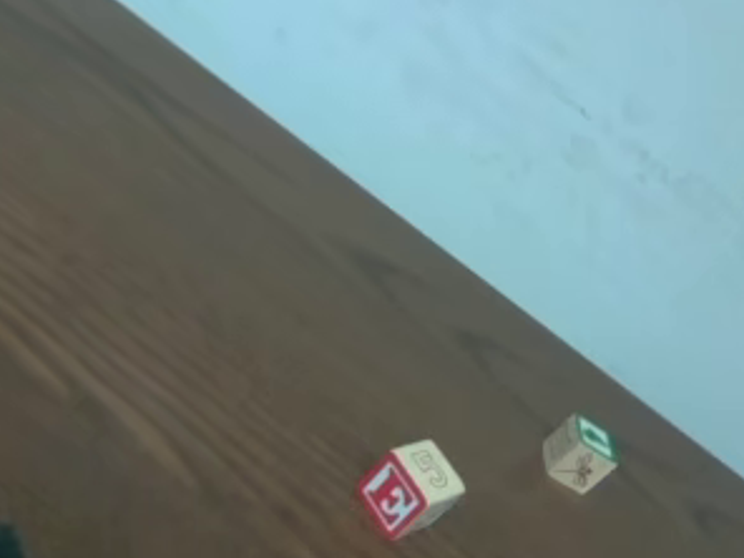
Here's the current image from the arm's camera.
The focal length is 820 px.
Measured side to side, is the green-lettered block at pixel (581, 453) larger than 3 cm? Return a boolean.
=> true
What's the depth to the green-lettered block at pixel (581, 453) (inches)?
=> 18.6 in
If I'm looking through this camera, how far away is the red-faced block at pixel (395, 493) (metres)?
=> 0.357 m
